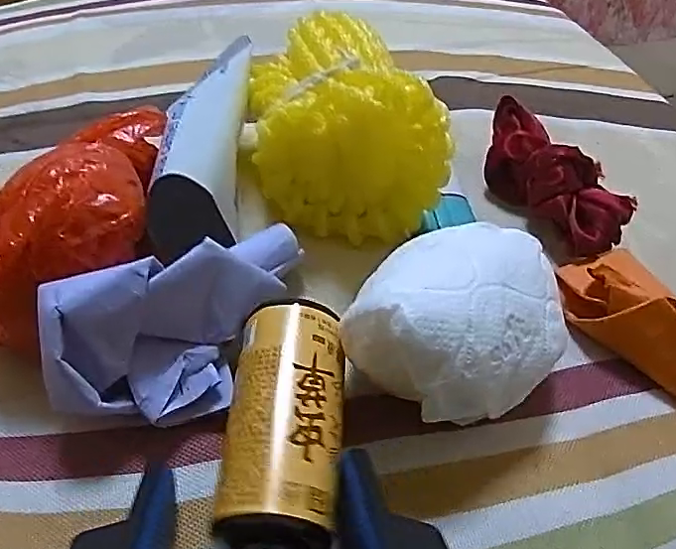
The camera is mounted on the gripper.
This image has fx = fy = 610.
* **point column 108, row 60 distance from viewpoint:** 0.257 metres
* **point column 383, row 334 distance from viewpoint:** 0.114 metres
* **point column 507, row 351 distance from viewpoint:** 0.118 metres
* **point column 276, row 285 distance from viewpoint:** 0.138 metres
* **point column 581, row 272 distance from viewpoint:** 0.163 metres
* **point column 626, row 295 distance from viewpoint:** 0.151 metres
